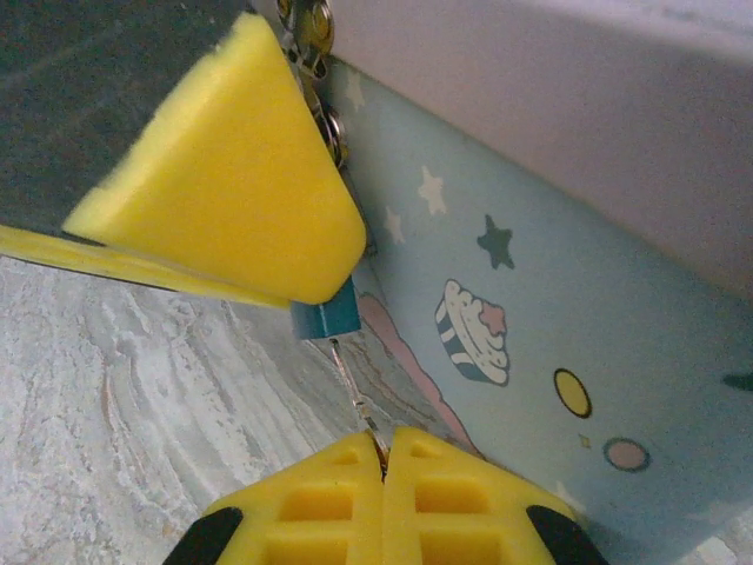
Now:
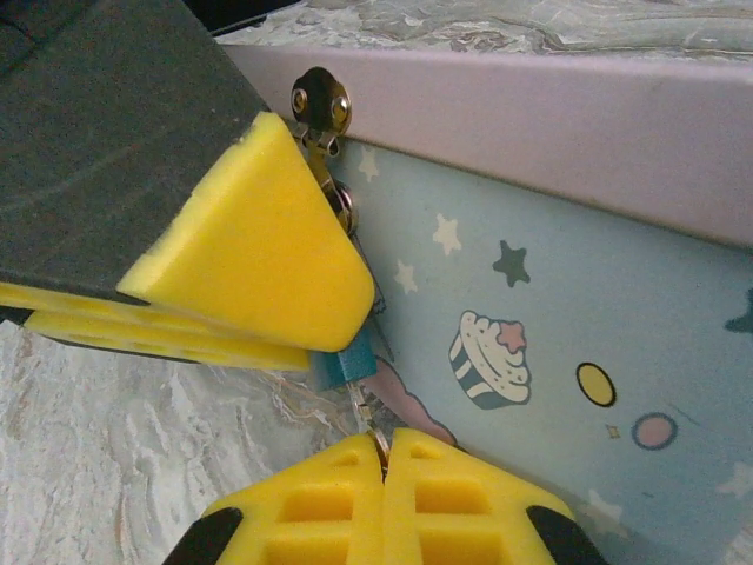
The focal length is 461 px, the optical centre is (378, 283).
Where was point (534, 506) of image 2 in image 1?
on the gripper
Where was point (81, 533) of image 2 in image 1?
[67, 412]
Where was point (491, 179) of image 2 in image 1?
moved
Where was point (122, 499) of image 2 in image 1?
[106, 379]
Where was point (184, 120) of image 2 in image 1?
moved
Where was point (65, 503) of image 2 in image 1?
[46, 386]
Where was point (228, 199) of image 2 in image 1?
moved
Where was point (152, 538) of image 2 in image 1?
[141, 412]
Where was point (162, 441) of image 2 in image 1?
[143, 324]
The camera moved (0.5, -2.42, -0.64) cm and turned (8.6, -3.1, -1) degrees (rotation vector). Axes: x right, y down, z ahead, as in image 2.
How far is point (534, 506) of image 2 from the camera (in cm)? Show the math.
In image 1: it moves with the camera, so can't triangulate
Depth by eye: about 6.3 cm
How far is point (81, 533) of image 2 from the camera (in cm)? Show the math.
In image 1: (67, 412)
Lens distortion: small
Without the rotation = (67, 412) rotated by (-8.6, 3.1, 1) degrees = (84, 479)
Disparity in y = 479 - 533 = -54 px
Pixels from centre = 479 - 283 = 196 px
Depth = (focal length * move down - pixels from centre * move ahead) / disparity = (461 * (-2.42) - 196 * (-0.64)) / (-54) = (-1115.62 - (-125.44)) / (-54) = -990.18 / (-54) = 18.3 cm
